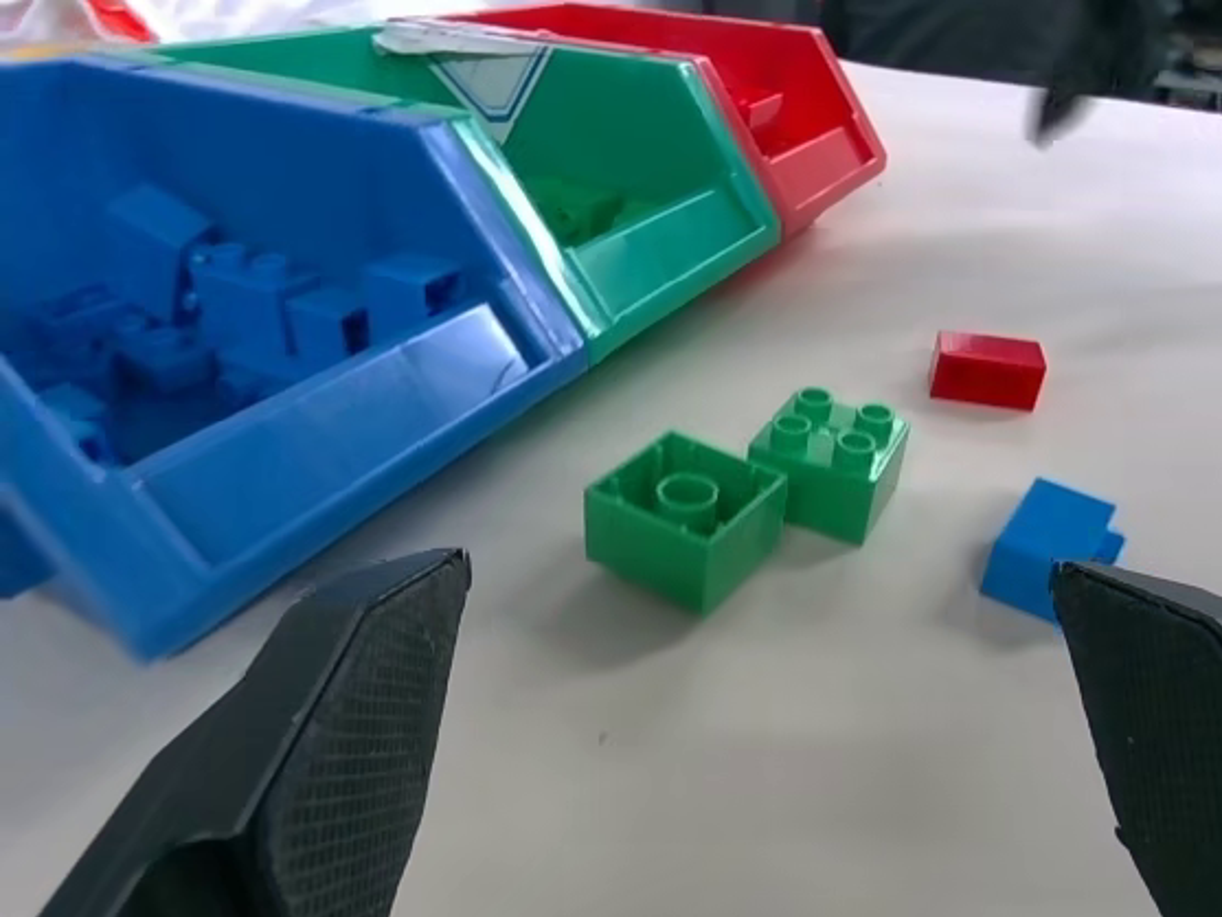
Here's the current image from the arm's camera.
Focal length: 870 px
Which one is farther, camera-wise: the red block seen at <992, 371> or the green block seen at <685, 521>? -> red block
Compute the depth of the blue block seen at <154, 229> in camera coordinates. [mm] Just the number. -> 237
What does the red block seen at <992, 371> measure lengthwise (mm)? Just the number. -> 32
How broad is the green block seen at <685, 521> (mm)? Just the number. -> 41
